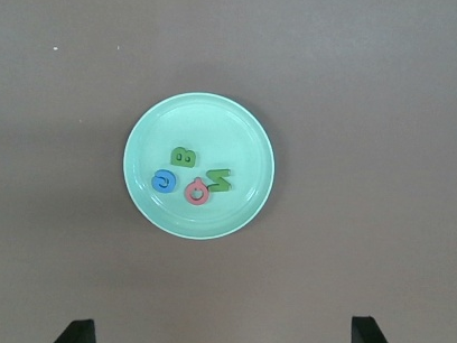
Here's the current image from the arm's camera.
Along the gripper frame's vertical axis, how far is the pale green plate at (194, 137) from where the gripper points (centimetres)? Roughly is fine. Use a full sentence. The up/down offset of the pale green plate at (194, 137) from the tool axis, in the gripper's frame, is 5 centimetres up.
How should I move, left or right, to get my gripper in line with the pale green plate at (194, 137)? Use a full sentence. The pale green plate at (194, 137) is positioned to the gripper's left.
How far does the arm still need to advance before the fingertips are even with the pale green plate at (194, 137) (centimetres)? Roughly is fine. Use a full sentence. Only counting the approach direction, the pale green plate at (194, 137) is forward of the fingertip plane by 43 centimetres.
